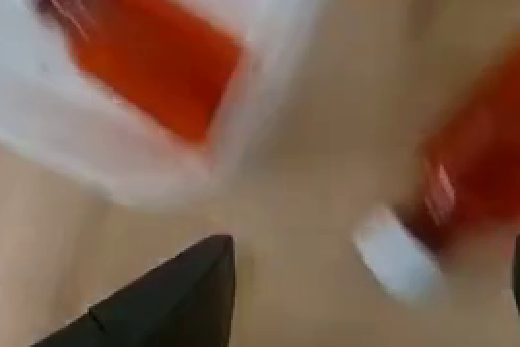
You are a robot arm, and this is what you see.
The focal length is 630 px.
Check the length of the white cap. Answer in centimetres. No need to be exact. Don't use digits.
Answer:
three centimetres
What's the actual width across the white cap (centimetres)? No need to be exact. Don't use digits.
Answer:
two centimetres
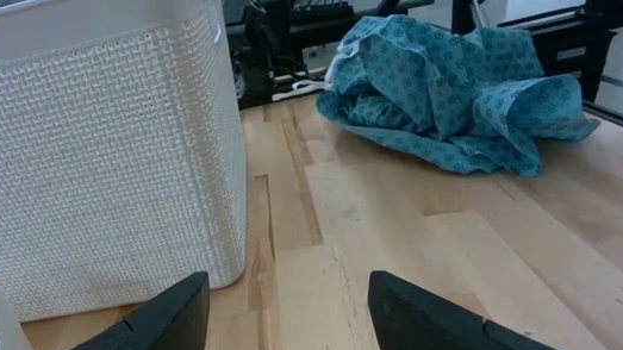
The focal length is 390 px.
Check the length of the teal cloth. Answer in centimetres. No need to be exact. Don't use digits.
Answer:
twenty-nine centimetres
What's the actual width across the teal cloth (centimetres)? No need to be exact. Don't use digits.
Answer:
thirteen centimetres
